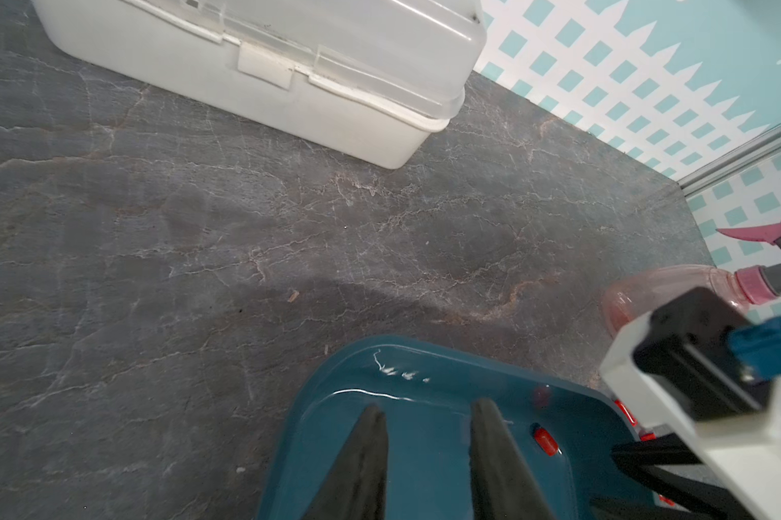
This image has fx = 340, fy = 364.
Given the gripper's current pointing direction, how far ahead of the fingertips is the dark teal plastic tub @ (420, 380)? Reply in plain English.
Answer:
Ignoring sideways offset, the dark teal plastic tub @ (420, 380) is ahead of the fingertips along the gripper's pointing direction by 94 mm.
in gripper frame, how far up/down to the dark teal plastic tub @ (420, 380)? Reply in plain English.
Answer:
For the arm to point straight at the dark teal plastic tub @ (420, 380), its up/down shift in the gripper's own frame is 93 mm down.
